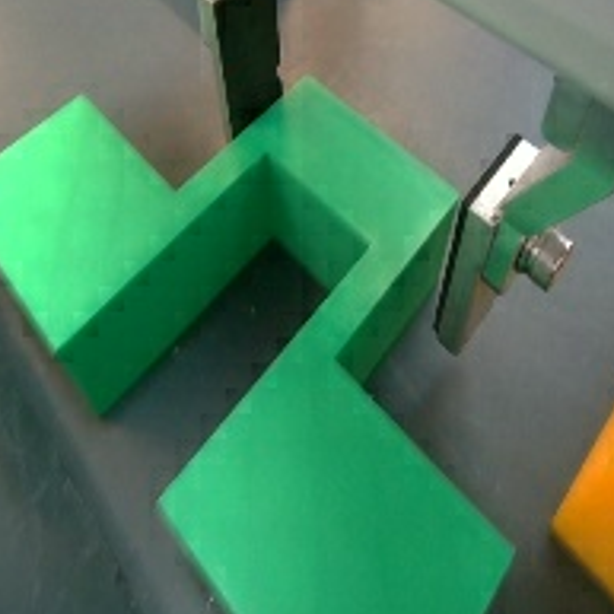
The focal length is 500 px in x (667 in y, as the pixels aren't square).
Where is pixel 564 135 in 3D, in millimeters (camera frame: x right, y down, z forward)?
(45, -22, 85)

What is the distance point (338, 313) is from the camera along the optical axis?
0.12 m

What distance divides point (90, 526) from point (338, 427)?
0.216 feet

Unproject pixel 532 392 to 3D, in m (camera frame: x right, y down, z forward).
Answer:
(0.067, 0.019, 0.146)

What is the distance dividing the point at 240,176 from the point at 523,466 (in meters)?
0.10

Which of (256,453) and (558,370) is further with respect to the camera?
(558,370)

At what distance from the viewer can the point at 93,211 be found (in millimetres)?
140

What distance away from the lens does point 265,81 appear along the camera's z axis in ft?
0.52

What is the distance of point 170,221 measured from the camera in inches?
5.42

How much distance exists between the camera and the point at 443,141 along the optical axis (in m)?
0.19

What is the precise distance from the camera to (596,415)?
0.14 meters

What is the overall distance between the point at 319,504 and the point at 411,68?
0.16 m

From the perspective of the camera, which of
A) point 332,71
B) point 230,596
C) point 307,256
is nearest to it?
point 230,596

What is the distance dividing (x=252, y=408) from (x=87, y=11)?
0.647 feet

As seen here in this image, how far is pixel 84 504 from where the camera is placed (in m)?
0.13

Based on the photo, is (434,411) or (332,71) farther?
(332,71)

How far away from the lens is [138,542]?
0.429ft

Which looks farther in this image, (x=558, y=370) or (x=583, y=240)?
(x=583, y=240)

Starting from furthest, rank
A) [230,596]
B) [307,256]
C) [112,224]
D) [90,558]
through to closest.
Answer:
[307,256], [112,224], [90,558], [230,596]

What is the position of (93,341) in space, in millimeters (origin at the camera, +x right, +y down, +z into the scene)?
(-55, 7, 130)

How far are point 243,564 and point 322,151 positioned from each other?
90 millimetres

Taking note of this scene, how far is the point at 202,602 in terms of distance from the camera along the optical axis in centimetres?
12.4

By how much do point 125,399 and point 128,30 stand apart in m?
0.14
